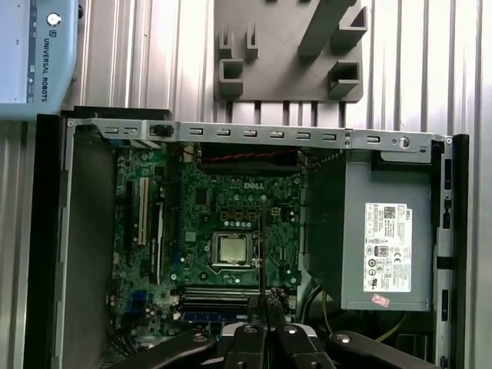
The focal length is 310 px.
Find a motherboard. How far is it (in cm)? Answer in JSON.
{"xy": [188, 236], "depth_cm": 40.0}
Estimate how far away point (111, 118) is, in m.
0.270
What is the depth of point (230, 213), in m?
0.403
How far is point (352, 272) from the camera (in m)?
0.265
